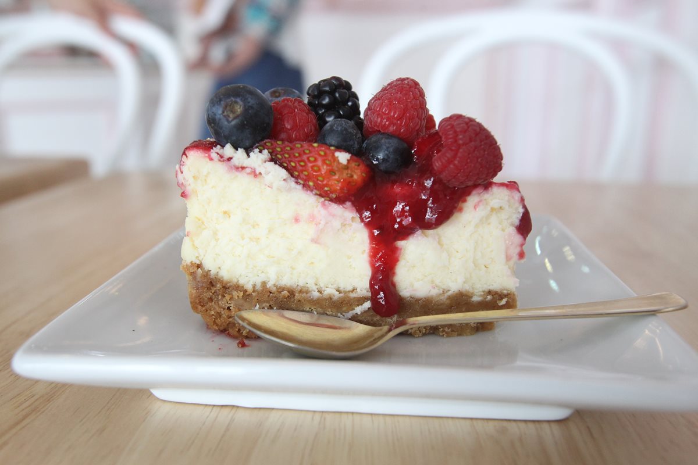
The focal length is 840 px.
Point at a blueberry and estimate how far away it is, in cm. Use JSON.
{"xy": [238, 115], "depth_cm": 24.1}
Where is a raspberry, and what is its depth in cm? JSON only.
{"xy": [465, 153], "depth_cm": 23.9}
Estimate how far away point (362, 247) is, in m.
0.258
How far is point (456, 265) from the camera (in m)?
0.260
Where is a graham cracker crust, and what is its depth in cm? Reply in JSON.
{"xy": [290, 298], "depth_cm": 26.1}
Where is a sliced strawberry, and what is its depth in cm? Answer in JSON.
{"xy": [320, 167], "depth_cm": 24.6}
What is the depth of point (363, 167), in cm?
24.7
